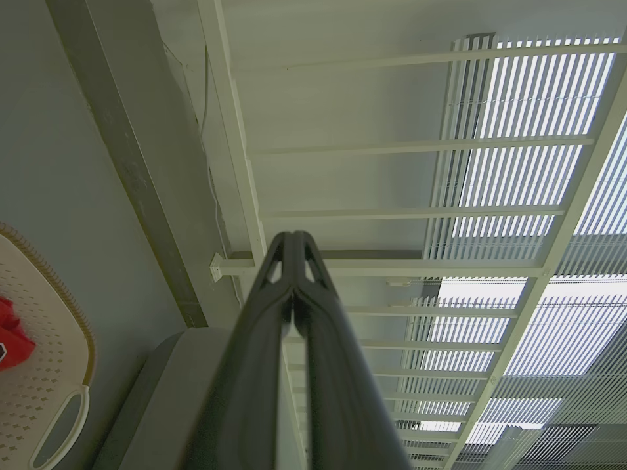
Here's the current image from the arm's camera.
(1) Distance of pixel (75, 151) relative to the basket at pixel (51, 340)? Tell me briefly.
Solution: 34.4 cm
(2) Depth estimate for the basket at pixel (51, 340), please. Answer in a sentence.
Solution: Its depth is about 41.1 cm.
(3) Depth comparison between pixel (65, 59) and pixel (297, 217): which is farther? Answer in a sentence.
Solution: Pixel (297, 217) is the farther one.
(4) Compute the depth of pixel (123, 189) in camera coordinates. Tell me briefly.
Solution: 68.4 cm, roughly.
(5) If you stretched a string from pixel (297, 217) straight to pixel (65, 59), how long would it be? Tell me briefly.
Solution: Somewhere around 62.0 cm.
